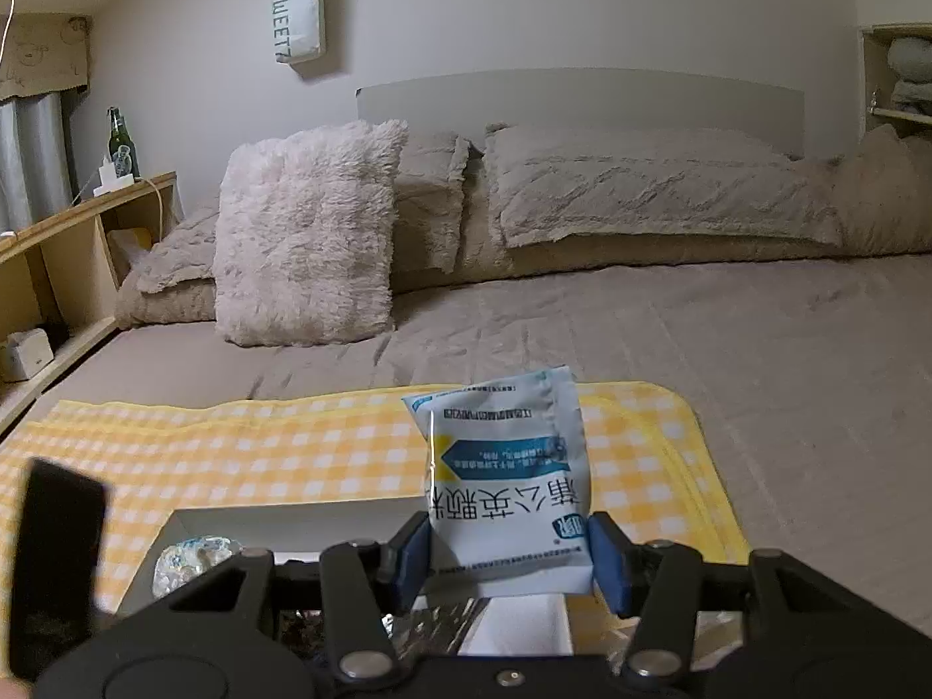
### Measured from the headboard at x=571, y=99, is the fluffy pillow at x=306, y=232 up or down in the camera frame?
Options: down | up
down

### To get to the headboard at x=571, y=99, what vertical direction in the photo does the blue-and-white sachet at x=511, y=471 need to move in?
Options: down | up
up

### Toward the fluffy pillow at x=306, y=232: must the headboard at x=571, y=99 shift left or right in the frame?
Options: left | right
left

### Imagine someone sliding the fluffy pillow at x=306, y=232 over to the blue-and-white sachet at x=511, y=471. Right or left, in the image?
Options: left | right
right

### At a 3 centimeters opening, is the blue-and-white sachet at x=511, y=471 narrow enough for the gripper fingers?
Options: No | Yes
No

